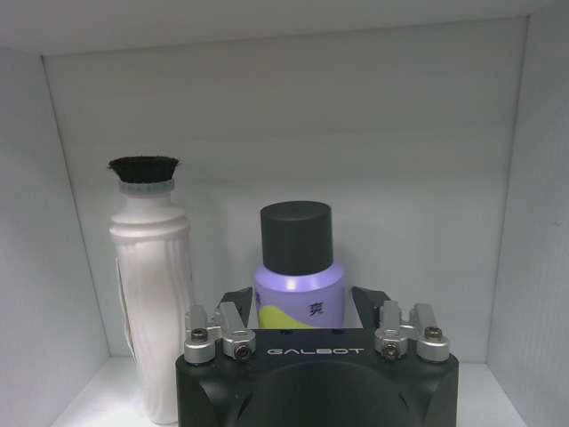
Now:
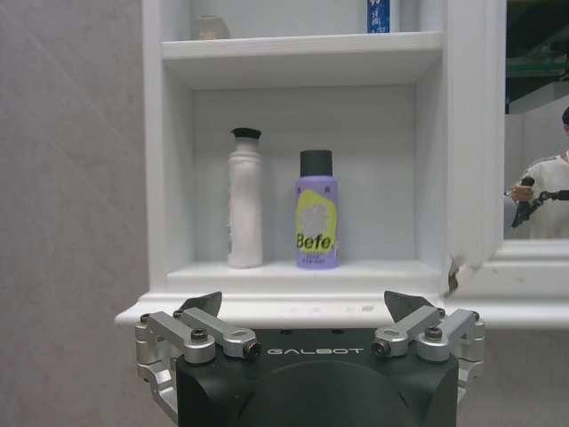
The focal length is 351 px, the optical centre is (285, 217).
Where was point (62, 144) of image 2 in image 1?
out of view
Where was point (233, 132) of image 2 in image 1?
[115, 168]
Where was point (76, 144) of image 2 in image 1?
out of view
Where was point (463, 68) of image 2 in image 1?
out of view
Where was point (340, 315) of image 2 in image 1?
out of view
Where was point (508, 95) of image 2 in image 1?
out of view
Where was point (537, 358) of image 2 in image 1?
out of view
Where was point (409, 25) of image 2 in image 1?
out of view
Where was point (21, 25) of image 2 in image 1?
out of view
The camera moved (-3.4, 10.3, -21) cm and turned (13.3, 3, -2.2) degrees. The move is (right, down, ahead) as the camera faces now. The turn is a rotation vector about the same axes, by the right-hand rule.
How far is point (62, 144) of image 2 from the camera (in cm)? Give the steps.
Match in image 1: out of view, so can't triangulate
Estimated depth ≈ 44.5 cm
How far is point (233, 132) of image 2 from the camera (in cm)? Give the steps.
Match in image 1: (115, 168)
Lens distortion: small
Corrected for the turn = (115, 168) rotated by (-13.3, -3, 2.2) degrees = (94, 243)
Parallax in x = 94 − 233 = -139 px
Pixels from centre = 94 − 285 = -191 px
Depth = (focal length × move right − pixels from centre × move ahead) ÷ parallax = (351 × (-3.4) − (-191) × (-21)) ÷ (-139) = (-1193.4 − 4011) ÷ (-139) = -5204.4 ÷ (-139) = 37.4 cm
